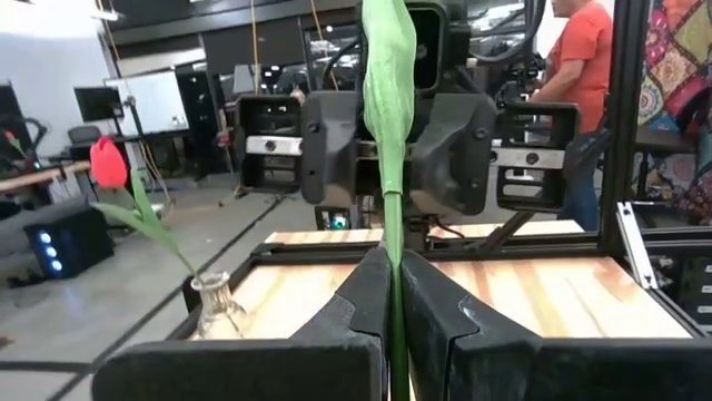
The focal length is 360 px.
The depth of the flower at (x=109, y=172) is 14 inches.
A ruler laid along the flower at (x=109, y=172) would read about 2 inches.
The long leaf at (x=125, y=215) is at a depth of 15 inches.
